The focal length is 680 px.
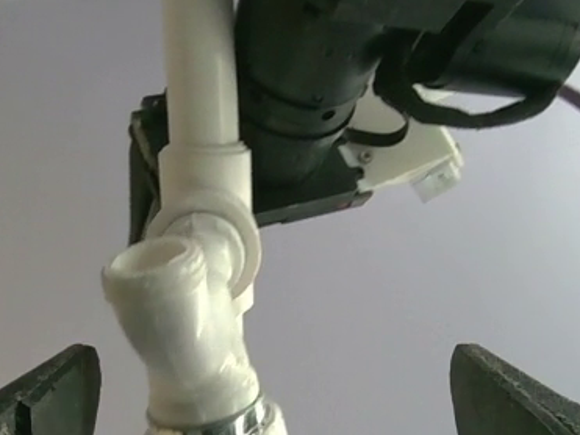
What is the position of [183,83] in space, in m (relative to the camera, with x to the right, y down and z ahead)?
(-0.037, -0.046, 0.239)

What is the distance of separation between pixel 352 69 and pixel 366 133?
8.3 cm

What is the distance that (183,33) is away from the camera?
236 millimetres

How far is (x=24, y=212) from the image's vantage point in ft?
2.413

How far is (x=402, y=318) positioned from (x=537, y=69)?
53.7cm

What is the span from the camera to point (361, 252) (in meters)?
0.770

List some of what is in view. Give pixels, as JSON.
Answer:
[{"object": "white faucet", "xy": [207, 366]}]

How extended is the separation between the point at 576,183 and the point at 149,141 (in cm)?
66.5

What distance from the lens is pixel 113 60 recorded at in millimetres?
786

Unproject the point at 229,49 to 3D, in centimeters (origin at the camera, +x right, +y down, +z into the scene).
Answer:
(-2.1, -5.8, 24.2)

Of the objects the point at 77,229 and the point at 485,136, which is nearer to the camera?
the point at 77,229

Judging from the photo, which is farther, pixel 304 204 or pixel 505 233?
pixel 505 233

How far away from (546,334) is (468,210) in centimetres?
16.8

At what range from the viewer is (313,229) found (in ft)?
2.521

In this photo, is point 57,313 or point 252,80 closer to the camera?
point 252,80

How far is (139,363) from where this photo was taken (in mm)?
712

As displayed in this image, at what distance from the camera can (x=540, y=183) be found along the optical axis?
816 mm

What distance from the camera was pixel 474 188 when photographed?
80.5 cm
